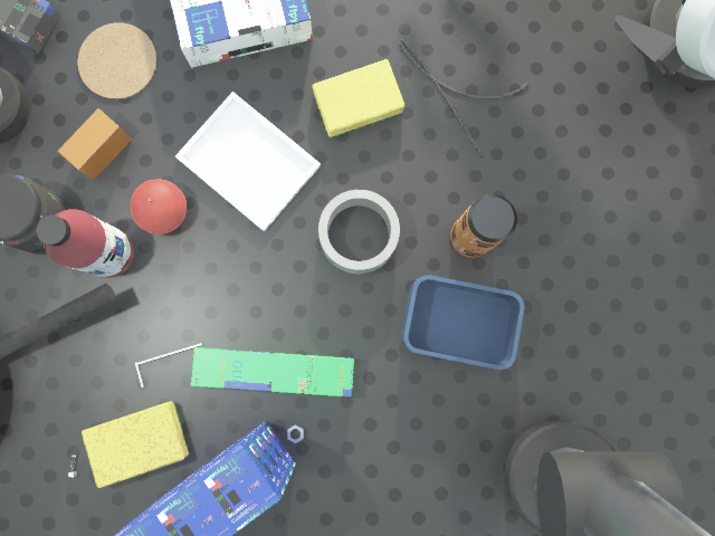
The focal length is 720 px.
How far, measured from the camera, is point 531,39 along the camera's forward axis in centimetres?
93.2

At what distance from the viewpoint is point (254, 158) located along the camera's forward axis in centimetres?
90.6

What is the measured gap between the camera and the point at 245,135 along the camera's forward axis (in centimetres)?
90.9

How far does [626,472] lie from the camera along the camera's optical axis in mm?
685

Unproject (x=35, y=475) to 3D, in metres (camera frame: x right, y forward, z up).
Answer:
(-0.392, 0.861, -0.252)

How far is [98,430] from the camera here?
32.84 inches

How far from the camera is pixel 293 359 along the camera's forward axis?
2.770 ft

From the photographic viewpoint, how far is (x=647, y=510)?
59.4 cm

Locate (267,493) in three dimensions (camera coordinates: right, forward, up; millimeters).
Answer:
(-83, 659, -207)

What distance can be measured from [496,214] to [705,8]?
11.82 inches

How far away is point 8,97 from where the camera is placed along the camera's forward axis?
87.6 centimetres

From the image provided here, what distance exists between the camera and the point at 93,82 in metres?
0.91

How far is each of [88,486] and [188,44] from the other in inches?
21.61

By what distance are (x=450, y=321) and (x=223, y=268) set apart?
0.948 feet

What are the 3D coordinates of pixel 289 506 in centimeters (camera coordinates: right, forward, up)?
(-8.2, 86.2, -28.7)
